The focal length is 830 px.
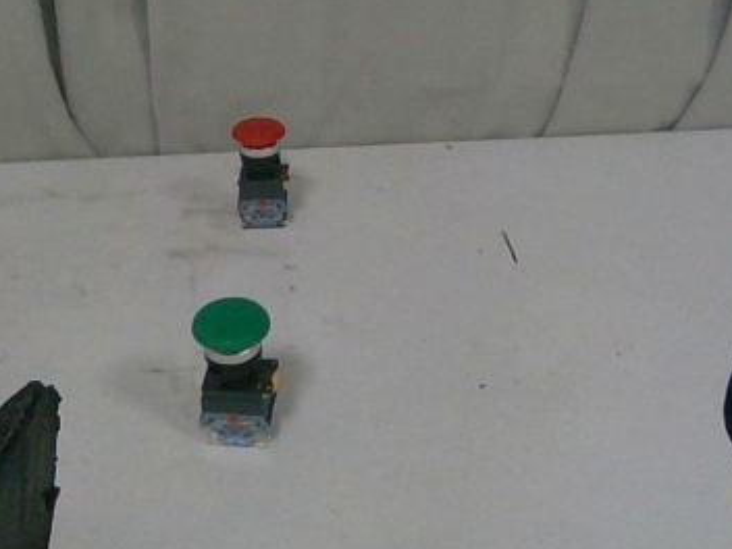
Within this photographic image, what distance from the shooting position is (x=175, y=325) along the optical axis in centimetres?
51.5

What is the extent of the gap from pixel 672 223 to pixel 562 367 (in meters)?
0.189

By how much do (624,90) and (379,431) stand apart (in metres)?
0.401

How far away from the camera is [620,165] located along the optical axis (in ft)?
2.269

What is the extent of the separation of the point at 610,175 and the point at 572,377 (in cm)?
24.6

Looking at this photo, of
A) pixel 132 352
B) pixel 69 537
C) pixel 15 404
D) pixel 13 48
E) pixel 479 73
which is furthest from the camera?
pixel 479 73

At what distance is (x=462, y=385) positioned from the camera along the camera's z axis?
480 millimetres

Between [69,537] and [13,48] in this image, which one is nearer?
[69,537]

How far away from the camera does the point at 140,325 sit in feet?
1.688

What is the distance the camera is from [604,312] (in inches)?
21.10

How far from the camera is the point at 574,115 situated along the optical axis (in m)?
0.711

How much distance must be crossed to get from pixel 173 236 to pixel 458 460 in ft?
0.900

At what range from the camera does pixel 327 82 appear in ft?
2.170

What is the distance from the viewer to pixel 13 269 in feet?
1.832

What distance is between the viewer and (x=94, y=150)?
2.241 ft

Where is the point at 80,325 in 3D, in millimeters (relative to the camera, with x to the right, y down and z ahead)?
(-180, 32, 513)

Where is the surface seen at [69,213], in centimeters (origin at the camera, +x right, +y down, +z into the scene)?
(-22.8, -4.7, 61.9)

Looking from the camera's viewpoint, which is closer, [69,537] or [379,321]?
[69,537]

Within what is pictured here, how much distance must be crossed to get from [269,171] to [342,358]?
0.527 feet

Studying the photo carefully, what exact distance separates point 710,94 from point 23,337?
1.893 feet

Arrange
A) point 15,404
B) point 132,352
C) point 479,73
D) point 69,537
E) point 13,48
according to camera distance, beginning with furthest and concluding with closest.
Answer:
point 479,73
point 13,48
point 132,352
point 69,537
point 15,404

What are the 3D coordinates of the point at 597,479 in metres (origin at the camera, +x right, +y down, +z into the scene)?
(0.113, 0.100, 0.429)
